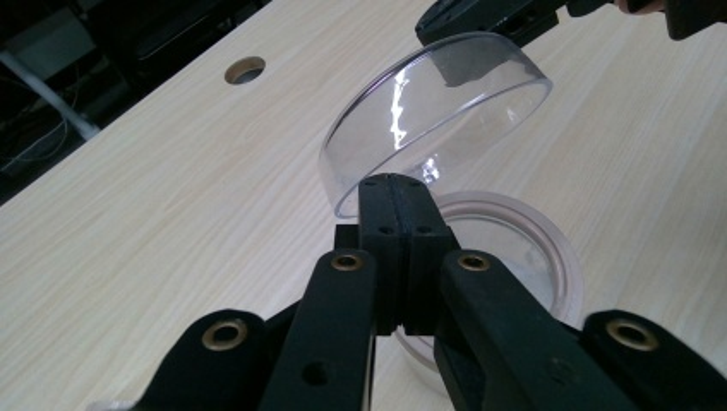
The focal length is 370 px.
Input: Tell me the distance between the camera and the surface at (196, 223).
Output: 0.312 m
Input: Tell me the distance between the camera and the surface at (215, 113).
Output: 0.389 m
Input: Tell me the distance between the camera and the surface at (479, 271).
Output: 0.071 m
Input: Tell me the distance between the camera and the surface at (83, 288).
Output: 0.296 m
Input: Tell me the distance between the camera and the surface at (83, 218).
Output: 0.340 m
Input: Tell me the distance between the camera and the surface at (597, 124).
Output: 0.293 m
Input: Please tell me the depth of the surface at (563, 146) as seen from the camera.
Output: 0.288 m
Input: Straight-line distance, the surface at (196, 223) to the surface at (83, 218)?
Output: 0.122 m
